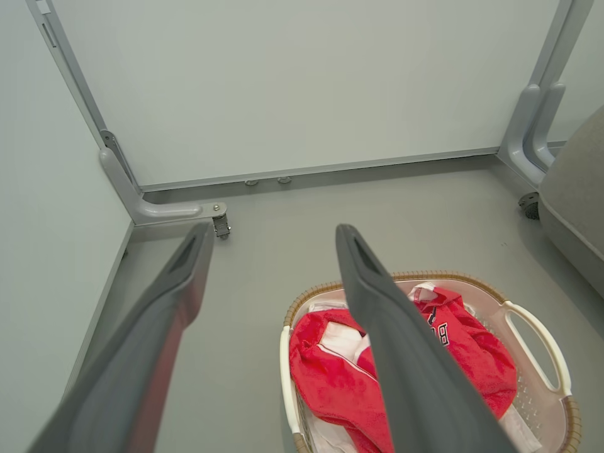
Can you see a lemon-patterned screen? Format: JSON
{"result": false}

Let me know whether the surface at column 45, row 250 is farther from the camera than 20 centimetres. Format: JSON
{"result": true}

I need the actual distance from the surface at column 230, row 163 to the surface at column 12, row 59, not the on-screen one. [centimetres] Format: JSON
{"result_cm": 45.0}

